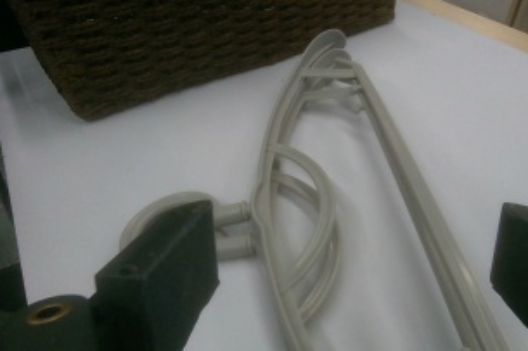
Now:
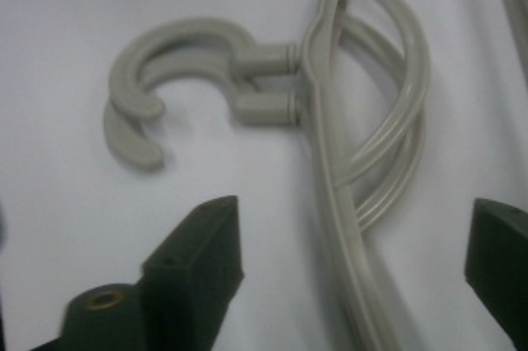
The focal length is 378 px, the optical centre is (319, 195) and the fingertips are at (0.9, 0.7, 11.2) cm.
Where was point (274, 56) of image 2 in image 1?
[233, 211]
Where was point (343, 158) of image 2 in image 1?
[286, 271]
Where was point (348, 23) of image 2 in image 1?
[282, 179]
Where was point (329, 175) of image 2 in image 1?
[276, 285]
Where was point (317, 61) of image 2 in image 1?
[261, 209]
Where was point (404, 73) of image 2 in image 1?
[318, 201]
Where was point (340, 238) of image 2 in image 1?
[287, 326]
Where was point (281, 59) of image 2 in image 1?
[237, 213]
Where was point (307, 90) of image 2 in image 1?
[256, 230]
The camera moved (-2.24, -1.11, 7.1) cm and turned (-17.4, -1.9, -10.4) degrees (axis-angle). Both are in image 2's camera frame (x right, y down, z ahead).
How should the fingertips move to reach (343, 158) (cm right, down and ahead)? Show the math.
In image 1: (286, 271)
Lens distortion: small
With the camera's turn undone = (286, 271) rotated by (17.4, 1.9, 10.4) degrees = (296, 150)
Parallax in x = 296 − 343 = -47 px
Pixels from centre = 296 − 319 = -23 px
Depth = (focal length × move right − pixels from centre × move ahead) / parallax = (378 × (-2.24) − (-23) × 7.1) / (-47) = (-846.72 − (-163.3)) / (-47) = -683.42 / (-47) = 14.5 cm
Right of the camera = (x − centre x) × depth / focal length = (343 − 319) × 14.5 / 378 = 0.9 cm
Down from the camera = (y − centre y) × depth / focal length = (158 − 195) × 14.5 / 378 = -1.4 cm
Offset = (right, down, depth) − fingertips = (0.9, -1.4, 14.5) − (0.9, 0.7, 11.2) = (0.0, -2.1, 3.3) cm
Between the fingers? no
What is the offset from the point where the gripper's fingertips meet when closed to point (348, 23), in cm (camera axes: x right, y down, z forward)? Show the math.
In image 1: (282, 179)
Lens distortion: small
With the camera's turn undone = (282, 179) rotated by (17.4, 1.9, 10.4) degrees = (307, 54)
Parallax in x = 307 − 348 = -41 px
Pixels from centre = 307 − 319 = -12 px
Depth = (focal length × move right − pixels from centre × move ahead) / parallax = (378 × (-2.24) − (-12) × 7.1) / (-41) = (-846.72 − (-85.2)) / (-41) = -761.52 / (-41) = 18.6 cm
Right of the camera = (x − centre x) × depth / focal length = (348 − 319) × 18.6 / 378 = 1.4 cm
Down from the camera = (y − centre y) × depth / focal length = (23 − 195) × 18.6 / 378 = -8.5 cm
Offset = (right, down, depth) − fingertips = (1.4, -8.5, 18.6) − (0.9, 0.7, 11.2) = (0.5, -9.2, 7.4) cm
Between the fingers? no
